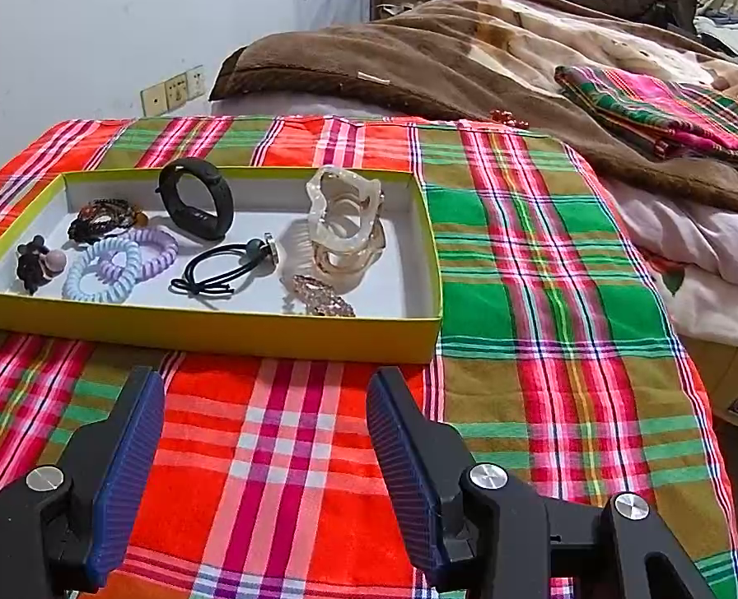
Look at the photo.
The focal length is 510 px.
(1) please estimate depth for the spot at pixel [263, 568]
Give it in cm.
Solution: 17.9 cm, roughly.
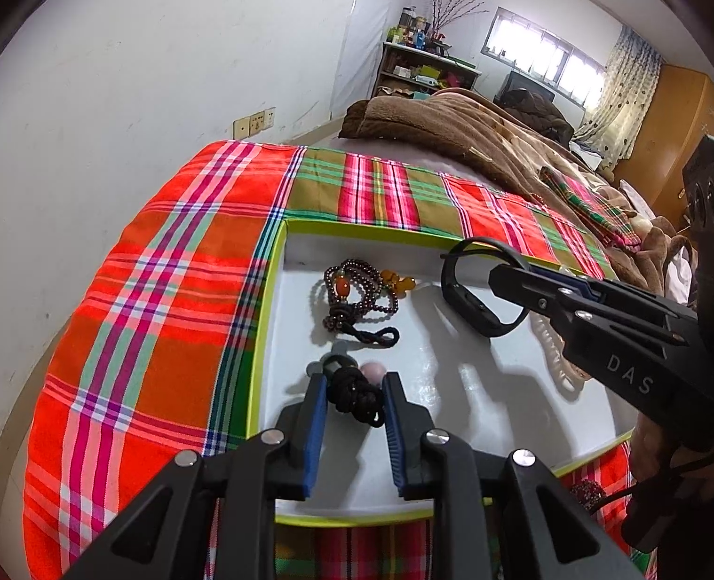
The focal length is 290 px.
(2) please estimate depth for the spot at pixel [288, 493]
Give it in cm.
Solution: 6.3 cm, roughly.
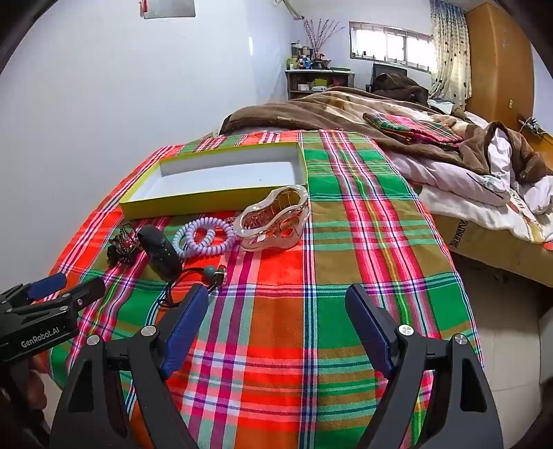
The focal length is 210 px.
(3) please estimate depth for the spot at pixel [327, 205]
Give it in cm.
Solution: 26.3 cm, roughly.
